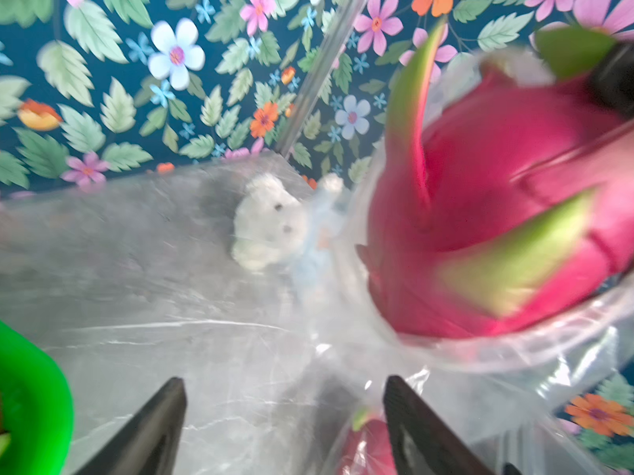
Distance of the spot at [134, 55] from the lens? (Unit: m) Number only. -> 0.33
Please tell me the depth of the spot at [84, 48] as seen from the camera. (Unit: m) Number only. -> 0.29
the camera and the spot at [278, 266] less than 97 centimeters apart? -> Yes.
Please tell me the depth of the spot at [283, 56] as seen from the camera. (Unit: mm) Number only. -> 537
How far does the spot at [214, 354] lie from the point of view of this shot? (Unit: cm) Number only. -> 33
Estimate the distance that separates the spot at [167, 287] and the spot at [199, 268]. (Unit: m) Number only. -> 0.05
